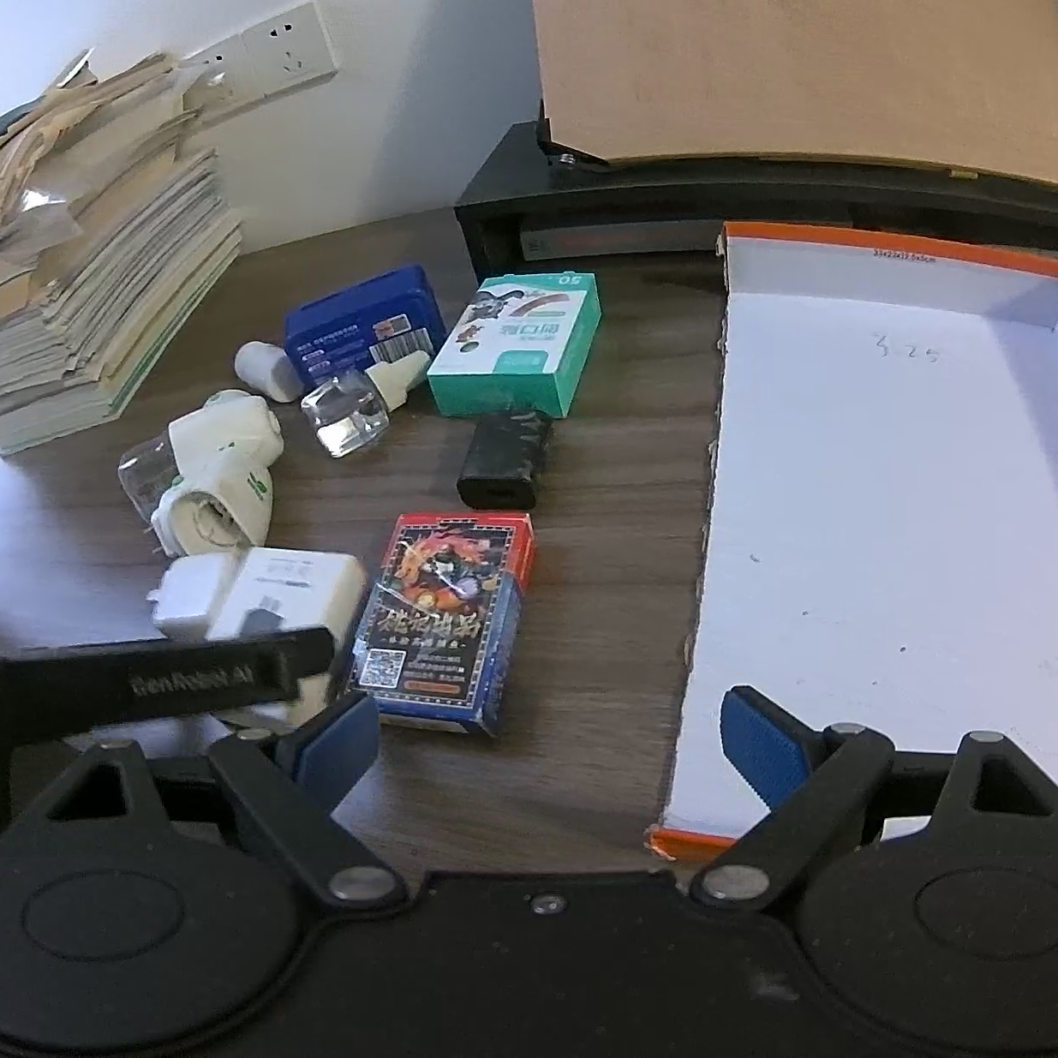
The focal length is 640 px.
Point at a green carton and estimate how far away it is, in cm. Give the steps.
Location: (518, 344)
Edges: (445, 342), (589, 345)
Size in pixels = √((589 - 445)² + (345 - 342)²) = 144 px
True size ≈ 7.7 cm
Distance from the camera = focal length · true size / size in pixels = 640 · 7.7 / 144 = 34.2 cm
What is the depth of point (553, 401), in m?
0.309
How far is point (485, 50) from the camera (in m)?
0.426
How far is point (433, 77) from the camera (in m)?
0.450
